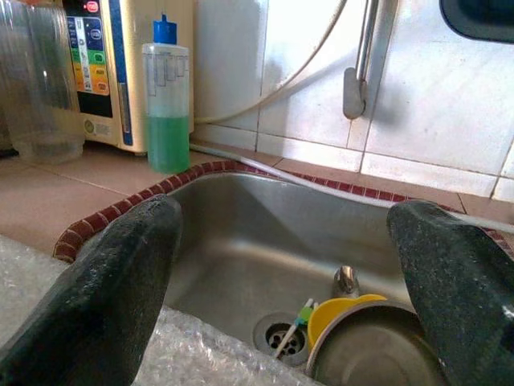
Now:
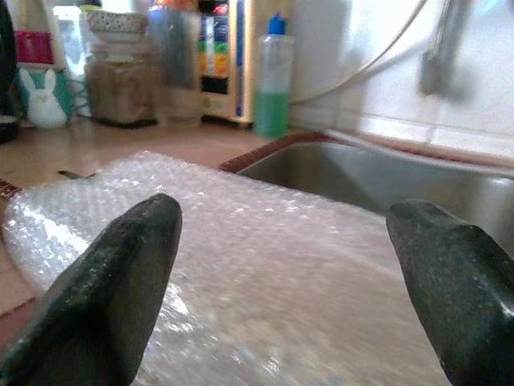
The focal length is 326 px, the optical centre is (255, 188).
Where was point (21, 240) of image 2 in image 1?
out of view
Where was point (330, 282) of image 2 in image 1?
out of view
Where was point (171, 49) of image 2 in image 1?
[26, 57]
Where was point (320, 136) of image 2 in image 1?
[235, 166]
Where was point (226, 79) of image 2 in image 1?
[108, 97]
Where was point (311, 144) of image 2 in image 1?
[223, 175]
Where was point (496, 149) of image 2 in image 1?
[431, 180]
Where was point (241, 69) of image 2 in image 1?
[123, 86]
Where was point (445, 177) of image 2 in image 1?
[376, 217]
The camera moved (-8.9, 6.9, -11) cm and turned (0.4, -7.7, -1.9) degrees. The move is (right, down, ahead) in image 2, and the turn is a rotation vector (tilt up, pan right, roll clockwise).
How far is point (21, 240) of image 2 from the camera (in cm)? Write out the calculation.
Same point in image 1: out of view, so can't triangulate
Estimated depth ≈ 28.9 cm
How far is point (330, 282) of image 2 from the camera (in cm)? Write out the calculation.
Same point in image 1: out of view, so can't triangulate
Estimated depth ≈ 19.7 cm
